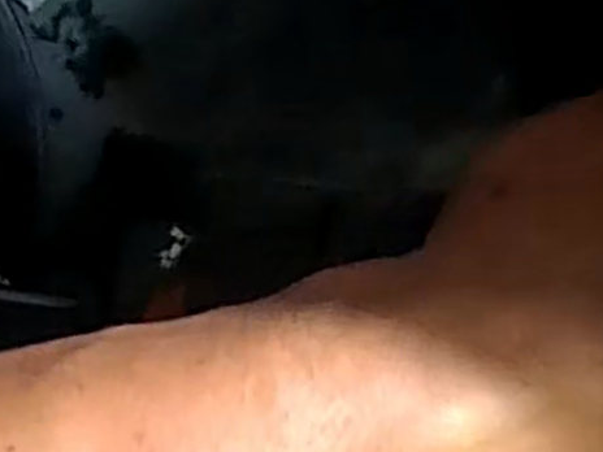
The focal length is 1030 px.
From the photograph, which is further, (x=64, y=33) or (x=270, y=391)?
(x=64, y=33)

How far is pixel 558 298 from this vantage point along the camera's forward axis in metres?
0.200

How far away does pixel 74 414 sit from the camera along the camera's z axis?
0.596 feet

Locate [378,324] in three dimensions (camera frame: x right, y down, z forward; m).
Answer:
(0.014, 0.018, 0.198)

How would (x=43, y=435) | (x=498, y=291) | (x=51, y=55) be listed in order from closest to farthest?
(x=43, y=435) → (x=498, y=291) → (x=51, y=55)

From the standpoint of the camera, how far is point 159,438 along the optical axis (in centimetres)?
18.1

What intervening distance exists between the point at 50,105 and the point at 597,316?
22.04 inches

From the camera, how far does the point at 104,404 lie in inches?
7.23

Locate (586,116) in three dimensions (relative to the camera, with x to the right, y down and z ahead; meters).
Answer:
(0.070, -0.027, 0.258)

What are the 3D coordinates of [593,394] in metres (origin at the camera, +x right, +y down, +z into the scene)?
(0.053, 0.030, 0.195)

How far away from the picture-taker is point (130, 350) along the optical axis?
0.652 feet

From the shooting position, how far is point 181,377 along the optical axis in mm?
189

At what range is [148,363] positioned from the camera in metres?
0.193

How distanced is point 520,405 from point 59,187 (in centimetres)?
55.9

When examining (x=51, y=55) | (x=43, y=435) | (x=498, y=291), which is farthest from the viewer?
(x=51, y=55)

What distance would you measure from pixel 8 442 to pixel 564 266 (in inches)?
4.27

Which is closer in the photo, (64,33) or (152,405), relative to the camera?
(152,405)

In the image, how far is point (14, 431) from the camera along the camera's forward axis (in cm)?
17.9

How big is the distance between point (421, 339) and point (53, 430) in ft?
0.224

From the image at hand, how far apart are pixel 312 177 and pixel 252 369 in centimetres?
58.9

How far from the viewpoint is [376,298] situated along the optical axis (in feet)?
0.674

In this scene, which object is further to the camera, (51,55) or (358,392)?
(51,55)
